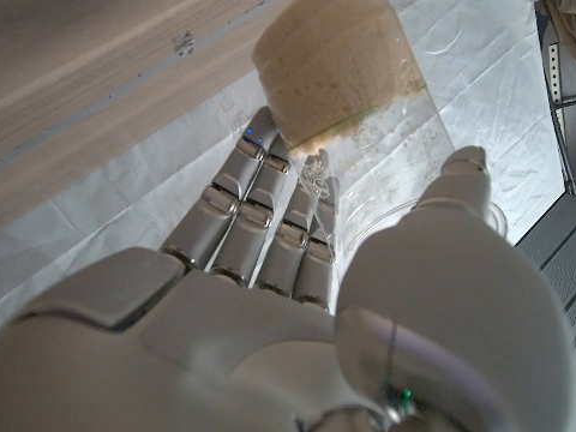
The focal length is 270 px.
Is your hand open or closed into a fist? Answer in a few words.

Open, with fingers extended

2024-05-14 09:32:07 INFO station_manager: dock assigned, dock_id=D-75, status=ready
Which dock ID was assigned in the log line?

The assigned dock ID was D-75.

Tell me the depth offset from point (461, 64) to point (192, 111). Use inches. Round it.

That's about -9 in.

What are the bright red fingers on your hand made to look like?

The fingers on my hand are silver-grey, not bright red.

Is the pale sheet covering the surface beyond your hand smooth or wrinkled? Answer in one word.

Wrinkled

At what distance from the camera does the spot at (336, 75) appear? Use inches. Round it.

Roughly 4 in from the viewpoint.

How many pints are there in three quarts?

Six pints

